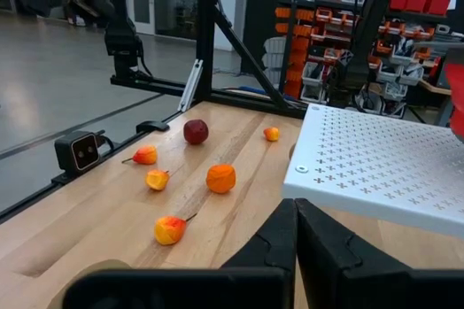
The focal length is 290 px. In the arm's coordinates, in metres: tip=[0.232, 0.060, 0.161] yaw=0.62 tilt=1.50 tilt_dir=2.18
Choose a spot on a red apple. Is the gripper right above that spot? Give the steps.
Red apple: at (196, 129)
Spot straight below the gripper: below the image
Offset right in the image: about -0.127 m
Offset up in the image: about 0.410 m
Image right, in the arm's axes = (cos(yaw), sin(yaw)) = (cos(0.62), sin(0.62)) = (0.814, 0.581)
Image up, in the arm's axes = (-sin(yaw), cos(yaw)) = (-0.581, 0.814)
Move = offset right * image right + offset up * image up = -0.127 * (0.814, 0.581) + 0.410 * (-0.581, 0.814) = (-0.342, 0.260) m
Target = tip + move = (0.232, 0.060) + (-0.342, 0.260) = (-0.110, 0.320) m
Length of the move = sqrt((-0.342)^2 + 0.260^2) = 0.430 m
Lined up (within 0.02 m)? 0.430 >= 0.02, so no
